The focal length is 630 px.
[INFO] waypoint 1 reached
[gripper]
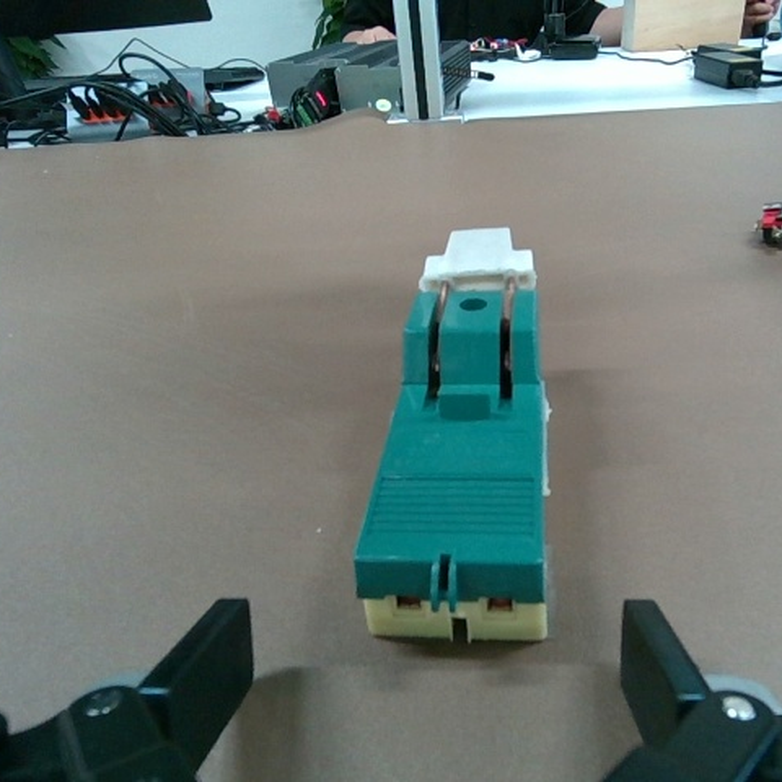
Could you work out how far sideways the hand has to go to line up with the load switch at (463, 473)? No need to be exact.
7 millimeters right.
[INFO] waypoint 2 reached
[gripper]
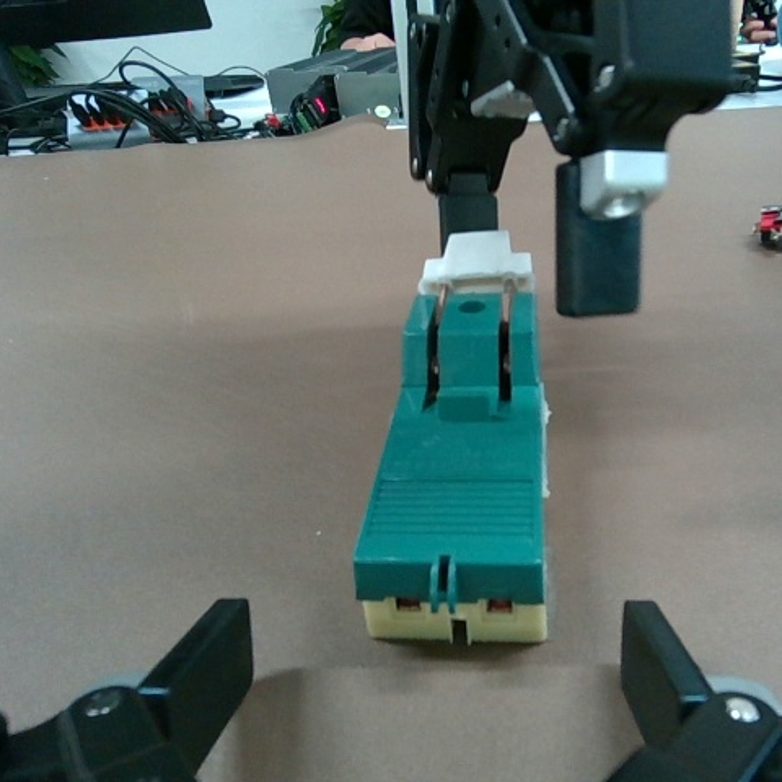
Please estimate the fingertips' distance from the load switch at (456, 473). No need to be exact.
Around 44 millimeters.
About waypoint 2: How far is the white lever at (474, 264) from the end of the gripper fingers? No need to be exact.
Around 119 millimeters.
